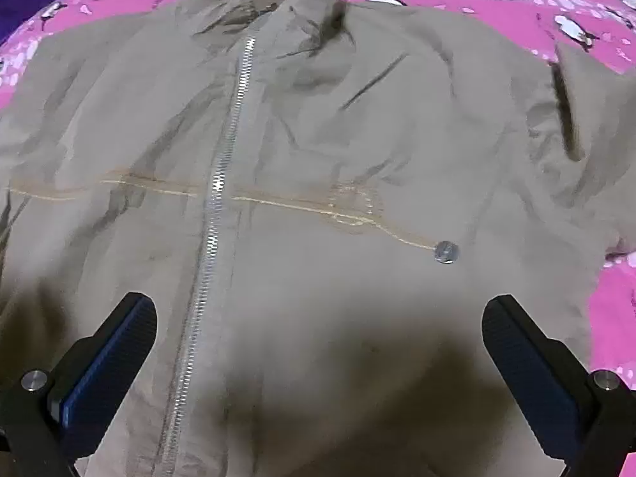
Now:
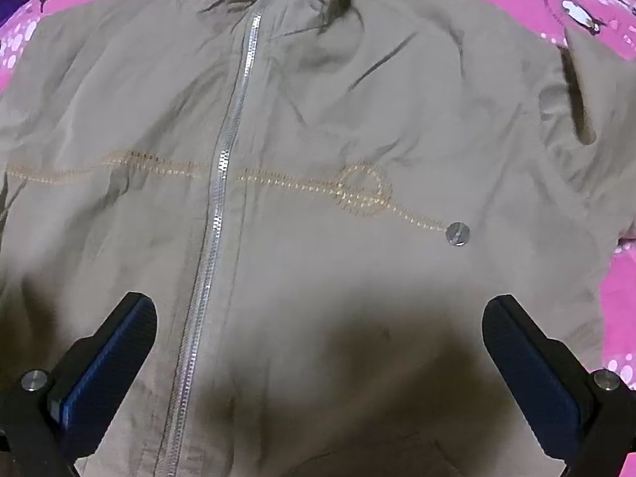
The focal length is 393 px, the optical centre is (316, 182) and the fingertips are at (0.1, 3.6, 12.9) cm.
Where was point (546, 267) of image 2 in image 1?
[535, 281]
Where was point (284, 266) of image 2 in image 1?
[277, 282]
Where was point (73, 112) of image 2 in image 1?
[73, 131]
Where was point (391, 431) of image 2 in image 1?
[379, 442]
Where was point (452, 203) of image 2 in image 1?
[441, 221]
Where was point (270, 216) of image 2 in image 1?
[264, 233]
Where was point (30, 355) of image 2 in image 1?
[32, 365]
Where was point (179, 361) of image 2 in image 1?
[175, 373]
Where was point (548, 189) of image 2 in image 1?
[535, 207]
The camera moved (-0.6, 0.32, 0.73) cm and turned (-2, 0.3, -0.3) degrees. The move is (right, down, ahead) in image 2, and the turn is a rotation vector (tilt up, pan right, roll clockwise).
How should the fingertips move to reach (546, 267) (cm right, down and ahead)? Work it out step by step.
Same point in image 1: (535, 281)
Lens distortion: too large to triangulate
Depth ~ 19.1 cm
Right of the camera ~ 13.0 cm
Down from the camera ~ 4.8 cm
Offset = (right, down, depth) - fingertips = (13.0, 4.8, 19.1) - (0.1, 3.6, 12.9) = (12.9, 1.2, 6.2) cm
Between the fingers? no
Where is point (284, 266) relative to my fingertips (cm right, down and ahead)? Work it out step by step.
Same point in image 1: (277, 282)
Lens distortion: small
Corrected for the turn = (277, 282) rotated by (2, -0.3, 0.3) degrees = (275, 267)
Disparity in x = 275 - 284 = -9 px, too small to triangulate
Depth ~ 21.6 cm
Right of the camera = (x - centre x) * depth / focal length = (284 - 316) * 21.6 / 393 = -1.8 cm
Down from the camera = (y - centre y) * depth / focal length = (266 - 182) * 21.6 / 393 = 4.6 cm
Offset = (right, down, depth) - fingertips = (-1.8, 4.6, 21.6) - (0.1, 3.6, 12.9) = (-1.9, 1.0, 8.7) cm
Between the fingers? no
